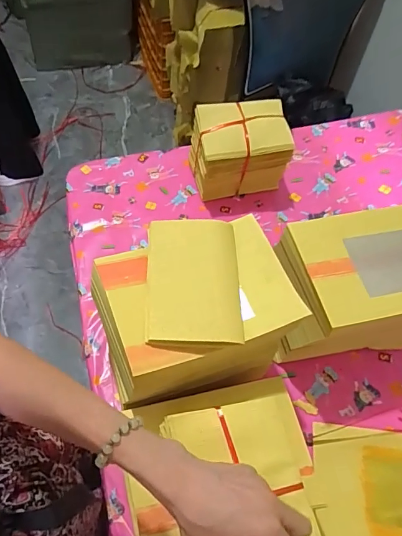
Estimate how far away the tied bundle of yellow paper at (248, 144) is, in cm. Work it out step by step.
Endpoints: (189, 151), (293, 150)
True size ≈ 20.4 cm
Size in the image = √((293 − 189)² + (151 − 150)²) = 104 px
Focal length ≈ 410 px
Distance = focal length × true size ÷ size in the image = 410 × 20.4 ÷ 104 = 80.4 cm
